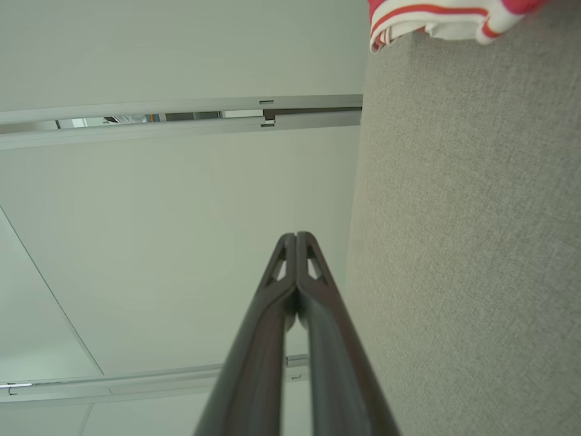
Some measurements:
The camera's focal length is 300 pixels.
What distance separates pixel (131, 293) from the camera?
approximately 36.4 in
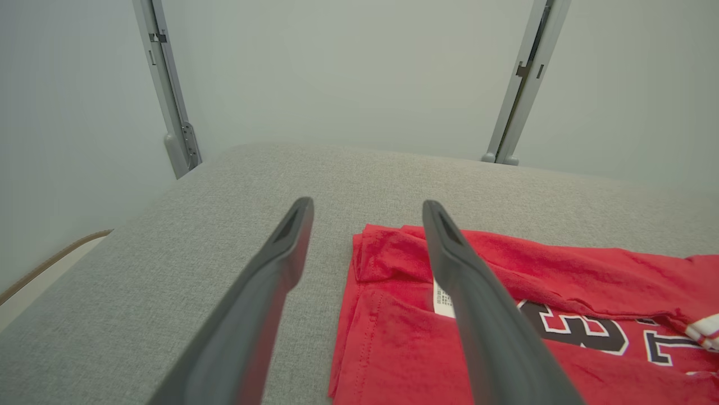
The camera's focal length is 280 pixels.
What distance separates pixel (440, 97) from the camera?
approximately 30.9 in
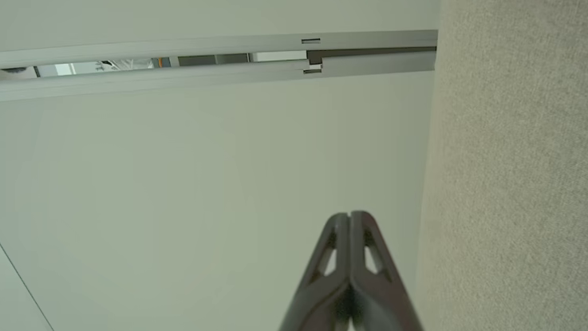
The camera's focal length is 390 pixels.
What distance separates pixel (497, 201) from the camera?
approximately 10.5 in
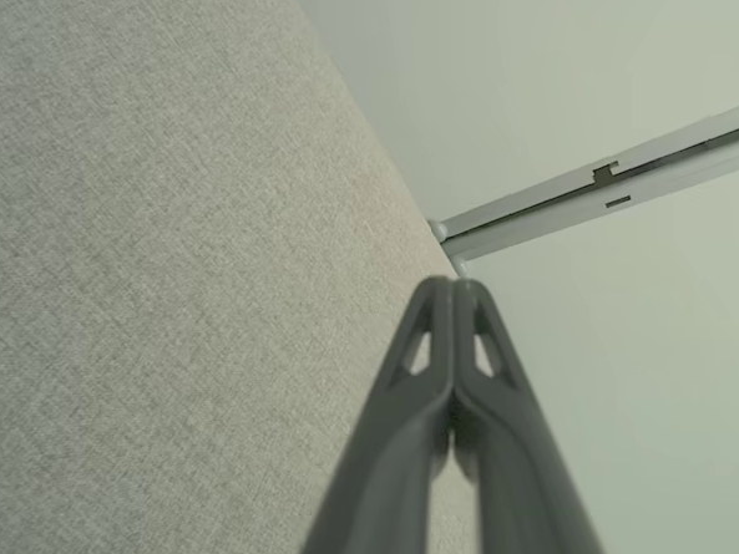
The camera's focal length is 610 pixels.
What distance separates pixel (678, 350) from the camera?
approximately 36.4 in
